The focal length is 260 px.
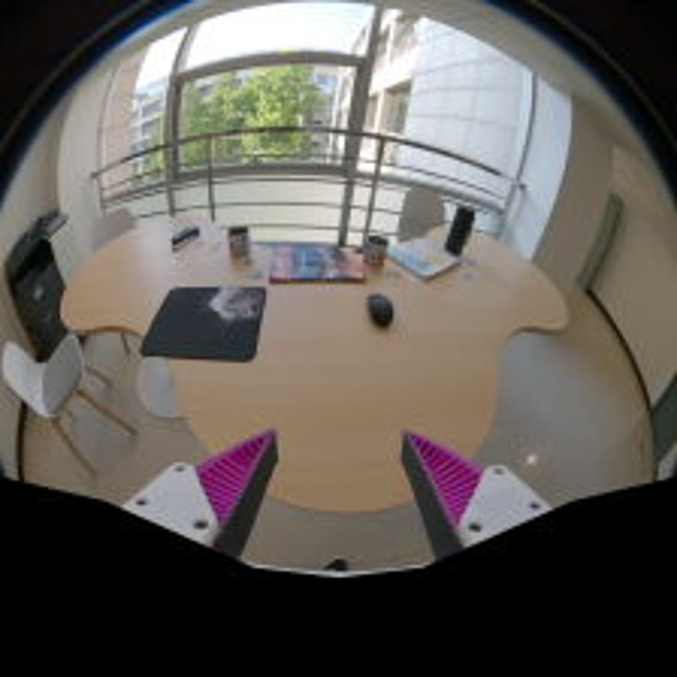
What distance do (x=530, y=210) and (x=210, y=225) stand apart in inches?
95.54

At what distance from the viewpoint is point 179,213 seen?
71.74 inches

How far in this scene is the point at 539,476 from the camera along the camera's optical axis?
1071 mm

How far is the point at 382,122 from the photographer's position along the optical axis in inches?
57.02

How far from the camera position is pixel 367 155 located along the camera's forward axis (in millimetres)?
1647

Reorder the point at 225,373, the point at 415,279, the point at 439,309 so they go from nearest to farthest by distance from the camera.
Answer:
the point at 225,373
the point at 439,309
the point at 415,279

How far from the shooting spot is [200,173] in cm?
162.8

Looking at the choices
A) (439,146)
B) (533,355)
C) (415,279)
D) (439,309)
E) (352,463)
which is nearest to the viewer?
(352,463)

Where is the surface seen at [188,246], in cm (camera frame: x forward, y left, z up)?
(82.7, 55.9, 34.0)

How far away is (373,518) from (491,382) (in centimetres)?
78.8

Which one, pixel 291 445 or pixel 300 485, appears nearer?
pixel 300 485

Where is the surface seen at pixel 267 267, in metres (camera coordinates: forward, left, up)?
(0.759, 0.215, 0.211)

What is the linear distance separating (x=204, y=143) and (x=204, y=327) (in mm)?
1871

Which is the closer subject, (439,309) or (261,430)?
(261,430)

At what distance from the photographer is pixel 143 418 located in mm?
1044

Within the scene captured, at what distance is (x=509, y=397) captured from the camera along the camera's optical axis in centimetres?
149.2

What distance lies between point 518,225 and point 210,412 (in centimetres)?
263.4

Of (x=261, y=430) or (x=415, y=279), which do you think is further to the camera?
(x=415, y=279)

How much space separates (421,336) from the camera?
2.050 ft

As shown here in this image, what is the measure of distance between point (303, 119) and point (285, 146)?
0.870 ft

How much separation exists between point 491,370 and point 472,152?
213.4 centimetres

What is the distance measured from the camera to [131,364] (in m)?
1.252

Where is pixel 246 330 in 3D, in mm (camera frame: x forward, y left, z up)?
(572, 209, 15)
